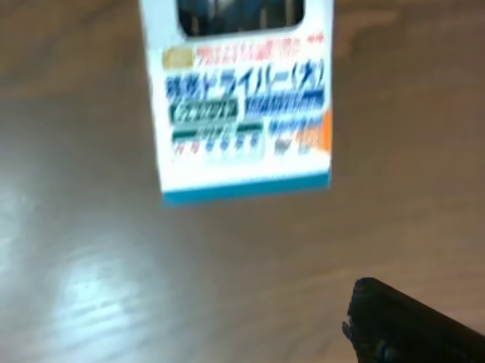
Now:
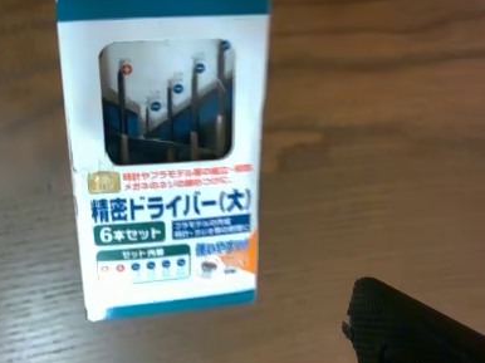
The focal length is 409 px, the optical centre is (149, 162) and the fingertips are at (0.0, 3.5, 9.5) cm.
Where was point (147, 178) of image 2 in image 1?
[220, 52]
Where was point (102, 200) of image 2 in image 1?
[176, 76]
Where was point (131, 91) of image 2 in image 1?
out of view
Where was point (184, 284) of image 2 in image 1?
[257, 166]
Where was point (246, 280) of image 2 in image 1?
[320, 162]
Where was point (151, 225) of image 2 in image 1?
[223, 102]
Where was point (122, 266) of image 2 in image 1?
[196, 147]
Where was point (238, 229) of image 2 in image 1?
[311, 104]
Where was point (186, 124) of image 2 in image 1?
[255, 3]
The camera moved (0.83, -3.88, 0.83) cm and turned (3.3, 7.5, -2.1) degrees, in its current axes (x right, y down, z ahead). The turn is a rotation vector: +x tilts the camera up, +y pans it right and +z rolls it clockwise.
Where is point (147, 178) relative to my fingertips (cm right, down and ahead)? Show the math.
In image 1: (220, 52)
Lens distortion: small
Without the rotation = (220, 52) rotated by (-3.3, -7.5, 2.1) degrees = (169, 80)
Shift in y = 80 - 178 = -98 px
Pixels from centre = 80 - 162 = -82 px
Depth = (focal length * move down - pixels from centre * move ahead) / shift = (409 * (-3.88) - (-82) * 0.83) / (-98) = (-1586.92 - (-68.06)) / (-98) = -1518.86 / (-98) = 15.5 cm
Right of the camera = (x - centre x) * depth / focal length = (147 - 149) * 15.5 / 409 = -0.1 cm
Down from the camera = (y - centre y) * depth / focal length = (178 - 162) * 15.5 / 409 = 0.6 cm
From the fingertips = (right, down, depth) - fingertips = (-0.1, 0.6, 15.5) - (0.0, 3.5, 9.5) = (-0.1, -2.9, 6.0) cm
Between the fingers? no
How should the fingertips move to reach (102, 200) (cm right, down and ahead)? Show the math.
In image 1: (176, 76)
Lens distortion: small
Without the rotation = (176, 76) rotated by (-3.3, -7.5, 2.1) degrees = (125, 100)
Shift in y = 100 - 200 = -100 px
Pixels from centre = 100 - 162 = -62 px
Depth = (focal length * move down - pixels from centre * move ahead) / shift = (409 * (-3.88) - (-62) * 0.83) / (-100) = (-1586.92 - (-51.46)) / (-100) = -1535.46 / (-100) = 15.4 cm
Right of the camera = (x - centre x) * depth / focal length = (102 - 149) * 15.4 / 409 = -1.8 cm
Down from the camera = (y - centre y) * depth / focal length = (200 - 162) * 15.4 / 409 = 1.4 cm
From the fingertips = (right, down, depth) - fingertips = (-1.8, 1.4, 15.4) - (0.0, 3.5, 9.5) = (-1.8, -2.1, 5.9) cm
Between the fingers? no
